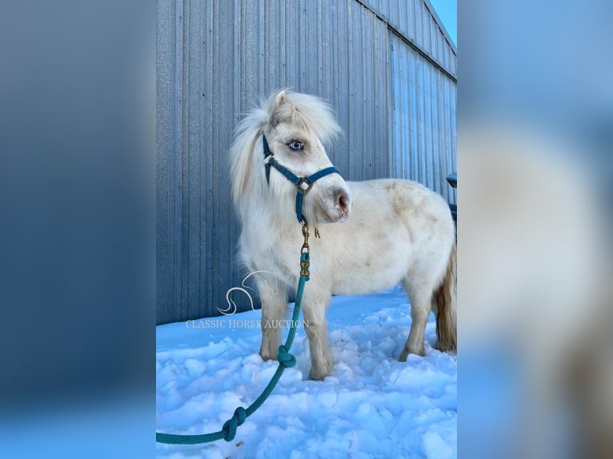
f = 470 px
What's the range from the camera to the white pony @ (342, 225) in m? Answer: 2.14 m
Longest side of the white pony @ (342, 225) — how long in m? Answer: 1.31 m
